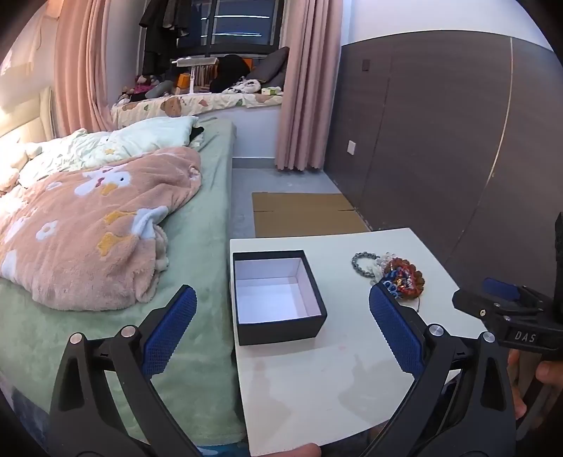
Of the two, the surface at 211,148 and the surface at 456,230, the one nearest the camera is the surface at 456,230.
The surface at 227,118 is at a depth of 61.5 inches.
The surface at 132,332 has a depth from the camera of 2.4 inches.
The depth of the surface at 383,190 is 43.8 inches.
Measured point to point, the surface at 383,190 and the surface at 132,332 are 49.2 inches apart.
